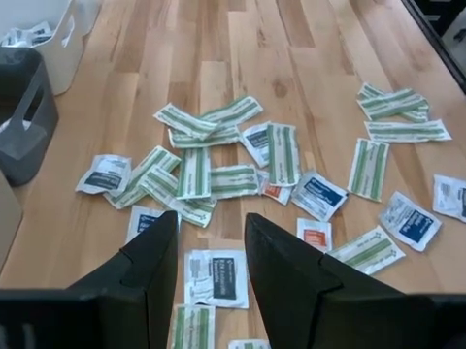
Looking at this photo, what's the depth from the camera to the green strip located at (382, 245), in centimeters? About 30.0 cm
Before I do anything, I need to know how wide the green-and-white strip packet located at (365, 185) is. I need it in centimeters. About 3.7 cm
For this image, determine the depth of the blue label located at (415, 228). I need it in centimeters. About 31.0 cm
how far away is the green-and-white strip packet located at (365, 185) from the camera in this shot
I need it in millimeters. About 339 mm
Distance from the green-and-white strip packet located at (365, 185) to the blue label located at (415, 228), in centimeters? About 6.1 cm
